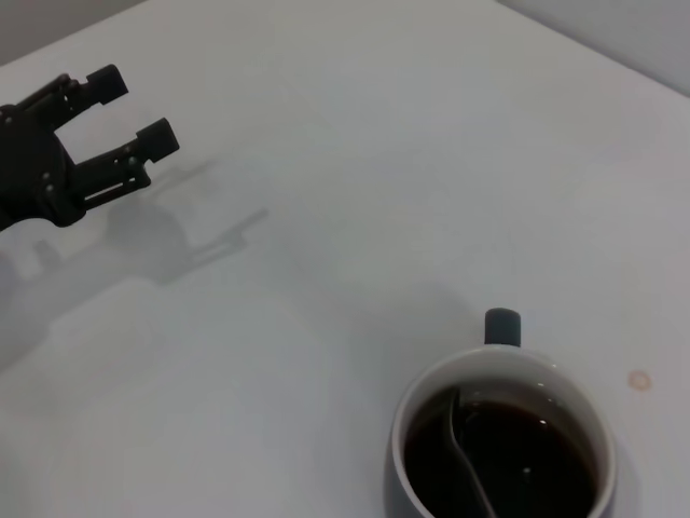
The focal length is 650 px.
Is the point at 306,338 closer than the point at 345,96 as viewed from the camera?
Yes

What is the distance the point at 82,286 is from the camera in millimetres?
413

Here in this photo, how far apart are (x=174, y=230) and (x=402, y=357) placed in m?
0.181

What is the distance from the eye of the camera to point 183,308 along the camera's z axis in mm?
394

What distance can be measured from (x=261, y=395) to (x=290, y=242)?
10.7 cm

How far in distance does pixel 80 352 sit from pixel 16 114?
136mm

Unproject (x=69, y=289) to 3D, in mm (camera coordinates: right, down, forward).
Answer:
(-177, 18, 412)

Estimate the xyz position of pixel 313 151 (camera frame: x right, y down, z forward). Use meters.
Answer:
(-0.028, -0.078, 0.468)

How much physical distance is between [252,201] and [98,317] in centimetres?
12.3

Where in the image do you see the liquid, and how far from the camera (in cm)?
[534, 453], 30.3 cm

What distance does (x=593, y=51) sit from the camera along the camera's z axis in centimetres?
50.4

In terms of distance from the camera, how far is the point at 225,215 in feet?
1.438

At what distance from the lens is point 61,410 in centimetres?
35.9

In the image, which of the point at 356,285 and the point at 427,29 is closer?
the point at 356,285

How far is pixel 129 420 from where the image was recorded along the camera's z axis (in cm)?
35.1

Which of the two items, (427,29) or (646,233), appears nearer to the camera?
(646,233)

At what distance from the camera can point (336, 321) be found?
0.376 meters

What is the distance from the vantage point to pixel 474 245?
400 millimetres
